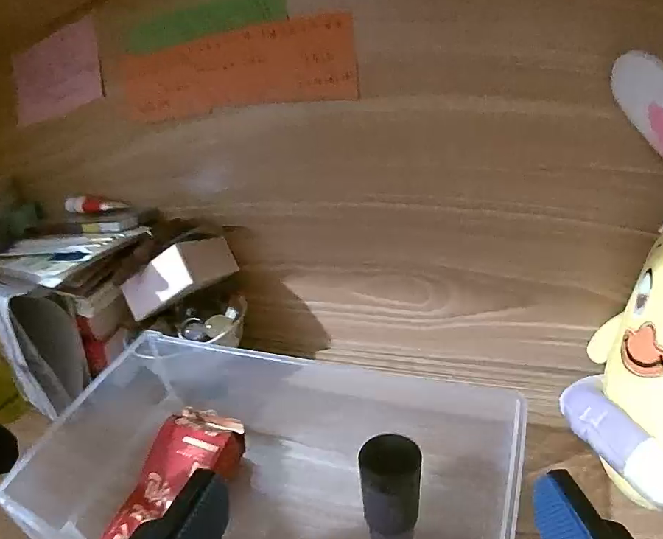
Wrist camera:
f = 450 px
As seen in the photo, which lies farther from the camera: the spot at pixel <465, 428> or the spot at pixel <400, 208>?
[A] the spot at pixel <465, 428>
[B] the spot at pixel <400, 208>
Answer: B
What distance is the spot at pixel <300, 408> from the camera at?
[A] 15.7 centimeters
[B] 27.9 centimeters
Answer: B
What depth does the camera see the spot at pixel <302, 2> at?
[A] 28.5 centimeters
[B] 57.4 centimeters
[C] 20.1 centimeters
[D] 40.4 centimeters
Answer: A
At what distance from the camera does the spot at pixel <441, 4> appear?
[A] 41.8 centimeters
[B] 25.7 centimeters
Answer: B
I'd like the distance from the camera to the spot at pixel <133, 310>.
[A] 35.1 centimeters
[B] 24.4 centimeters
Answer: A
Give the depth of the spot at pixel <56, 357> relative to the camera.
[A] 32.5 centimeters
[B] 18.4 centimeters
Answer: A
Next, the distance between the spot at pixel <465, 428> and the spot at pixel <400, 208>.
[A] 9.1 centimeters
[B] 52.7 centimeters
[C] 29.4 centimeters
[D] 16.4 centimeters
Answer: D
